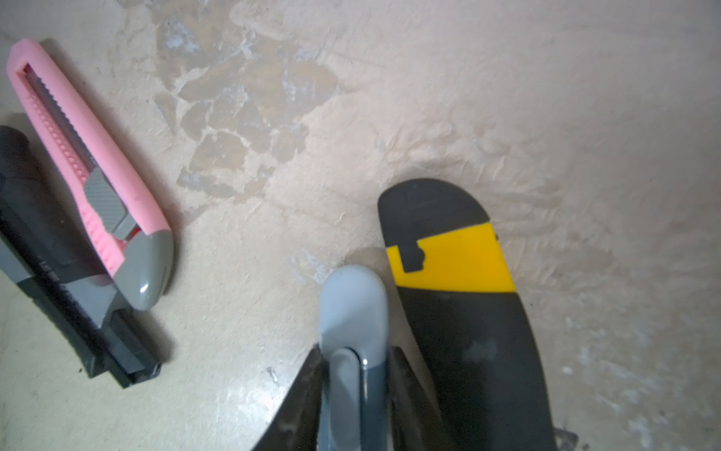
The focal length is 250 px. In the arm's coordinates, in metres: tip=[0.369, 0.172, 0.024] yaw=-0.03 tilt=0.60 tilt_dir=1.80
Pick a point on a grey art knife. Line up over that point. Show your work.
Grey art knife: at (353, 308)
Where the gripper would land: (357, 367)
Offset right in the image ≈ 0.000 m
Offset up in the image ≈ 0.022 m
Image right, in the arm's axes = (cos(yaw), sin(yaw)) = (cos(-0.03), sin(-0.03)) = (1.000, -0.030)
Image up, in the arm's axes = (-sin(yaw), cos(yaw)) = (0.030, 1.000)
Move = offset right × image right + offset up × image up = 0.000 × (1.000, -0.030) + 0.022 × (0.030, 1.000) = (0.001, 0.022) m
Target = tip + move = (0.369, 0.172) + (0.001, 0.022) = (0.370, 0.194) m
Length of the move = √(0.001² + 0.022²) = 0.022 m
Lined up to begin with (within 0.02 m)? 0.022 ≥ 0.02, so no
